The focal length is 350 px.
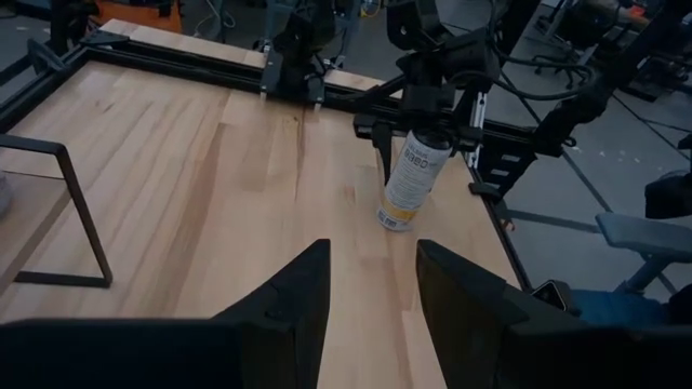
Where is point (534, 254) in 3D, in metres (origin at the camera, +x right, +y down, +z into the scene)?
(1.000, 0.303, 1.867)

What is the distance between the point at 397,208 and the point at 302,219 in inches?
5.34

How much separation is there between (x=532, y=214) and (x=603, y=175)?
3.615 ft

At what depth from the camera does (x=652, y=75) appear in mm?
4225

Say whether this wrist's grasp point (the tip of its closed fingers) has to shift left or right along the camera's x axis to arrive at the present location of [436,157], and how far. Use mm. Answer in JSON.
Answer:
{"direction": "right", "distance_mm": 102}

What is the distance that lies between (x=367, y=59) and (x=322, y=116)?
106.40 inches

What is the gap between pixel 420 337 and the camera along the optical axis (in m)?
0.413

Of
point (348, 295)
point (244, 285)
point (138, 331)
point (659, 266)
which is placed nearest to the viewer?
point (138, 331)

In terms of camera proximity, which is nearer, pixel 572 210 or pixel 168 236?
pixel 168 236

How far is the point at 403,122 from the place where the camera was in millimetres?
489

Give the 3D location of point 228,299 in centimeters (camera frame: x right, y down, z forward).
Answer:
(-13.1, 11.1, 38.2)

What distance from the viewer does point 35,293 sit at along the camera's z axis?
13.16 inches

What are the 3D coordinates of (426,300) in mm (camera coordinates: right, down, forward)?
(21, 28, 96)

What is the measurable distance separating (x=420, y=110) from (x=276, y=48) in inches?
13.60

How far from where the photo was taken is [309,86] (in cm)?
69.2

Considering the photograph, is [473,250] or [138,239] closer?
[138,239]

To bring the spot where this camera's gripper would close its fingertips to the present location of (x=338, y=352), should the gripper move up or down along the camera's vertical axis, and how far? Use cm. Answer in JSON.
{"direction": "down", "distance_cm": 14.7}

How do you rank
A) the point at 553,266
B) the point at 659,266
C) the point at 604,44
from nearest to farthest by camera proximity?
the point at 659,266, the point at 553,266, the point at 604,44

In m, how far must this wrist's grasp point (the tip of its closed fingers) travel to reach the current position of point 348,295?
0.333

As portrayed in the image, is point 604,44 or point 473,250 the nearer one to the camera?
point 473,250

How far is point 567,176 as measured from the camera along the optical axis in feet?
8.428

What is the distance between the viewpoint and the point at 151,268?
1.256 ft

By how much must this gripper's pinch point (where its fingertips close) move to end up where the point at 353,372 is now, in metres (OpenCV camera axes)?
(-0.005, 0.163, 0.254)

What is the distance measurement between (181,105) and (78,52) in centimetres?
20.2

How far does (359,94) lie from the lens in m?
0.736

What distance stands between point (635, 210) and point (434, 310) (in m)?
3.108

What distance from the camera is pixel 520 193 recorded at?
7.364 ft
